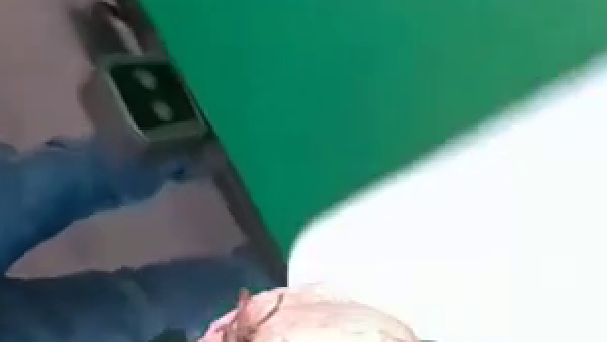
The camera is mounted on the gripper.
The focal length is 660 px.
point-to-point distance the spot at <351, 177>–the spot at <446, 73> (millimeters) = 59
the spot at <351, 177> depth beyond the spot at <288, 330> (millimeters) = 195
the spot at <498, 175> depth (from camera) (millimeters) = 172
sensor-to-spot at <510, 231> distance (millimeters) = 173
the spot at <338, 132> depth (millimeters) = 290
